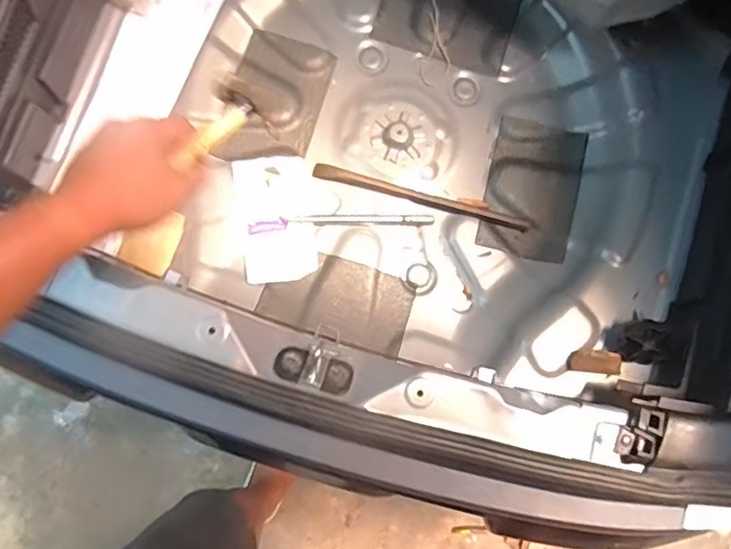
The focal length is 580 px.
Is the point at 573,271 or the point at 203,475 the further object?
the point at 203,475

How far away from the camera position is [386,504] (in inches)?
50.20

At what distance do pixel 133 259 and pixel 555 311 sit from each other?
621mm

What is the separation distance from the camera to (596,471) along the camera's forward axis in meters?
0.706

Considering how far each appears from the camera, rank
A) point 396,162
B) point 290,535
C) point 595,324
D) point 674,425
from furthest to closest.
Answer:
point 290,535, point 396,162, point 595,324, point 674,425

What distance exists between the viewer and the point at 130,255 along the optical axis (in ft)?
2.706

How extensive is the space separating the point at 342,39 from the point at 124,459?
0.986 m

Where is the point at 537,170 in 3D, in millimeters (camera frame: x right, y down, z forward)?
(291, -173, 986)

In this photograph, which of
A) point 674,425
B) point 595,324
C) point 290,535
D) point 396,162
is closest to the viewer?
point 674,425

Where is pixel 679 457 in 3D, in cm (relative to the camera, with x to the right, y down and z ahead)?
(37.4, 21.8, 67.3)

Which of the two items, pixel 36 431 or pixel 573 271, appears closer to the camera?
pixel 573 271

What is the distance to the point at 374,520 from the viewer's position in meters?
1.268

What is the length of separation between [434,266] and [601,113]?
1.200 ft

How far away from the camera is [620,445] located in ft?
2.304

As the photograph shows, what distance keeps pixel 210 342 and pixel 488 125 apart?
57.9 centimetres

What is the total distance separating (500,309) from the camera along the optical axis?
0.906m

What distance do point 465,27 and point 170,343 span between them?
695 millimetres

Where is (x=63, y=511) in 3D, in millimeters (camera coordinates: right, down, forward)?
(-661, 519, 1254)

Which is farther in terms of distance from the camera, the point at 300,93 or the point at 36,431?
the point at 36,431

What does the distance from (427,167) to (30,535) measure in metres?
1.141

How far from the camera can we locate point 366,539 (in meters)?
1.262

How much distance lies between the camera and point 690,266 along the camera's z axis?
85.1 centimetres

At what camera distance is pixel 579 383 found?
2.743ft
